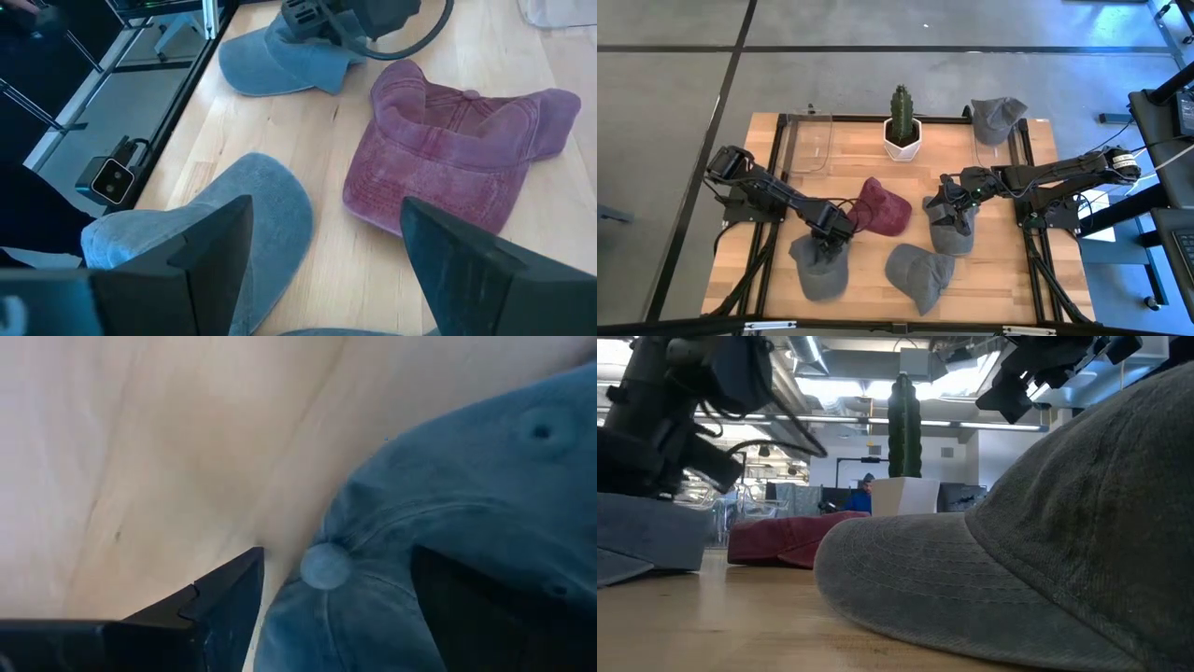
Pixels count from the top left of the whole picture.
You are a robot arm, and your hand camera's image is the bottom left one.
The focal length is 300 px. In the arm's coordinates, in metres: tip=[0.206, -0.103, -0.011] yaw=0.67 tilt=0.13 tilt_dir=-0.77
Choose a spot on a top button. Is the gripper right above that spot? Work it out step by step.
Top button: pixel (326, 565)
Where the gripper would land: (329, 559)
Offset right in the image ≈ -0.003 m
Offset up in the image ≈ 0.009 m
Image right, in the arm's axes = (cos(yaw), sin(yaw)) = (cos(0.67), sin(0.67)) = (0.784, 0.621)
Image up, in the arm's axes = (-sin(yaw), cos(yaw)) = (-0.621, 0.784)
Move = offset right · image right + offset up · image up = -0.003 · (0.784, 0.621) + 0.009 · (-0.621, 0.784) = (-0.008, 0.005) m
New position = tip + move = (0.206, -0.103) + (-0.008, 0.005) = (0.198, -0.098) m
Distance to move = √((-0.008)² + 0.005²) = 0.009 m
Lined up (within 0.02 m)? 0.009 < 0.02, so yes
